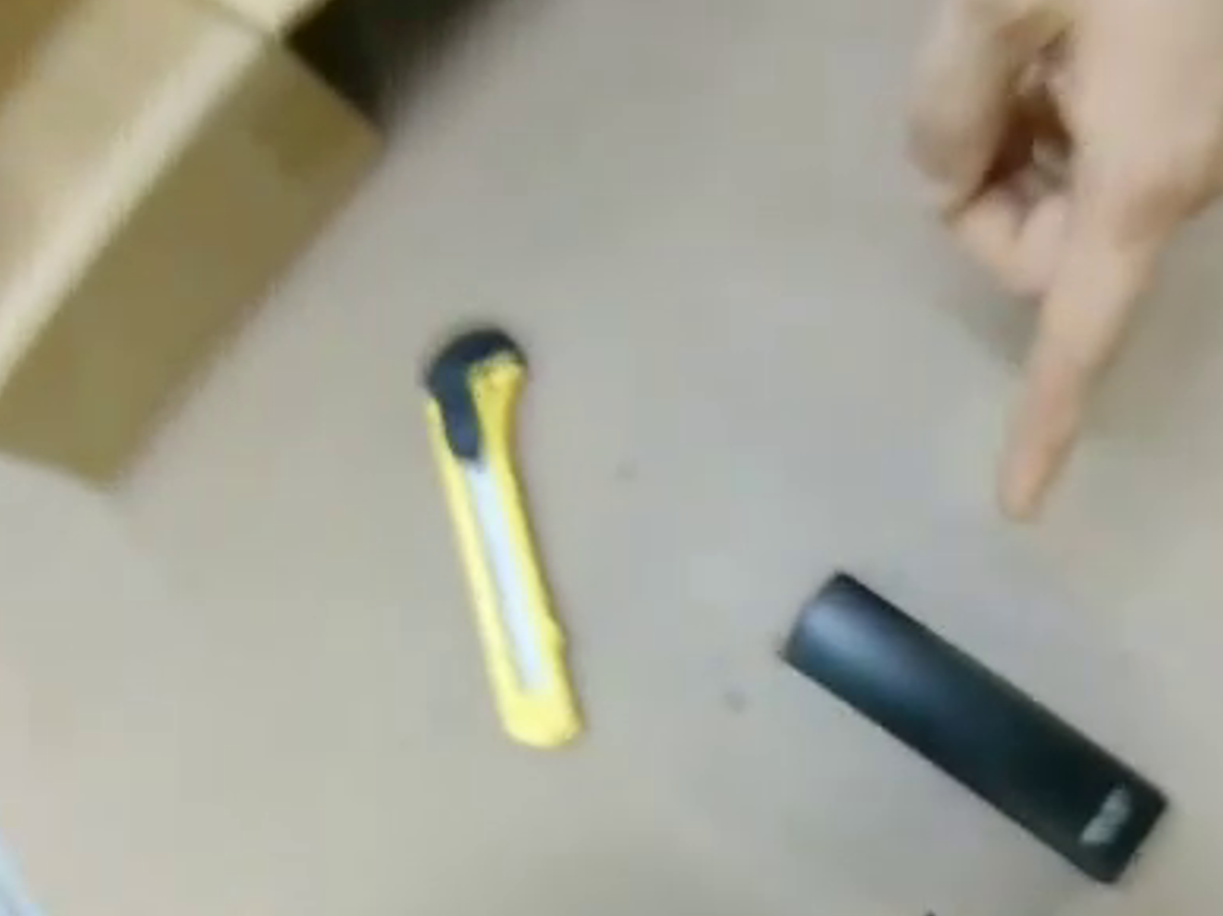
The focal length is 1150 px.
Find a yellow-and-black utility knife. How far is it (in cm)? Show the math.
Pixel: (475, 377)
Endpoints: (469, 333), (530, 742)
Span in pixels = sqrt((530 - 469)^2 + (742 - 333)^2) = 414 px
True span: about 14.1 cm
Depth = focal length * true span / span in pixels = 1150 * 14.1 / 414 = 39.2 cm
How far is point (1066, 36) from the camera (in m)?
0.197
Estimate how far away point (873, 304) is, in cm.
34.9
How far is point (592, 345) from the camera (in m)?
0.380
